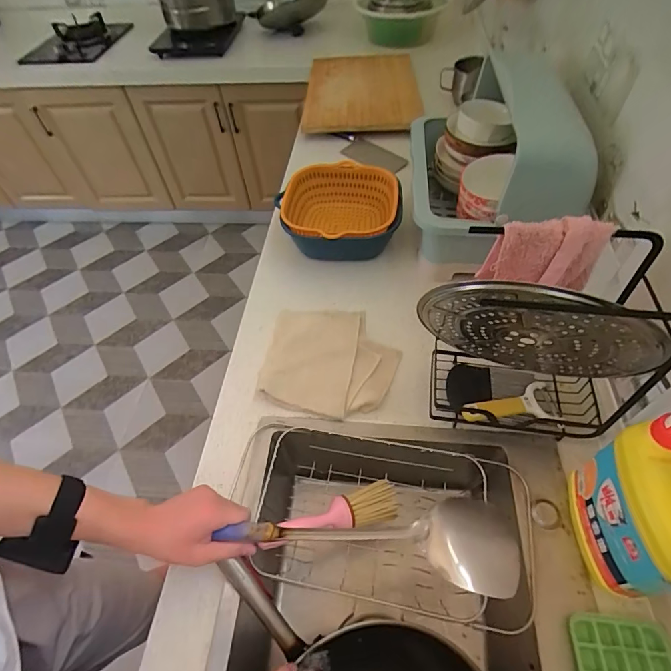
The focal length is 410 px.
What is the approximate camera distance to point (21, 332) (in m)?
1.88

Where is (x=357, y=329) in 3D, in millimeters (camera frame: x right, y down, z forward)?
(39, -11, 716)

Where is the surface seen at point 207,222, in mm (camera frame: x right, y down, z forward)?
(-711, -629, 2262)

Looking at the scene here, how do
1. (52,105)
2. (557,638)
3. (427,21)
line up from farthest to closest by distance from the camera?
1. (52,105)
2. (427,21)
3. (557,638)

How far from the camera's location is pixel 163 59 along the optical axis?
5.800 feet

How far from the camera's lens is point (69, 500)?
0.41m

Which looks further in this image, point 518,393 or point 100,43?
point 100,43

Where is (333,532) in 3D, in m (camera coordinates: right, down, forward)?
(-0.003, 0.216, 0.445)

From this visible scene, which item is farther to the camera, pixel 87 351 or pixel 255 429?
pixel 87 351

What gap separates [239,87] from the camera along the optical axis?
1.74 m

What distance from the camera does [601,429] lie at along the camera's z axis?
1.783 ft

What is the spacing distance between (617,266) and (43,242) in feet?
9.23

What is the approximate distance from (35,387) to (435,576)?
5.813ft

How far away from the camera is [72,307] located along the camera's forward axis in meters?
2.02

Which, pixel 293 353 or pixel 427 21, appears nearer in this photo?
pixel 293 353

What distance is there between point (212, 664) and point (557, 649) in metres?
0.39

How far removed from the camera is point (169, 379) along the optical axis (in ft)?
5.41

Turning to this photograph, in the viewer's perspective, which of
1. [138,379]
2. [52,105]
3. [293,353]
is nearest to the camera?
[293,353]

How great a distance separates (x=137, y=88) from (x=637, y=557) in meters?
2.36

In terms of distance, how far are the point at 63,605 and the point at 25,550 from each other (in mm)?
148

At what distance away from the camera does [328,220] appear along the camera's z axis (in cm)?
93.9

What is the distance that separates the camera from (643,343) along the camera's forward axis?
441 mm

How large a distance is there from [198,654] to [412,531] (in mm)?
293
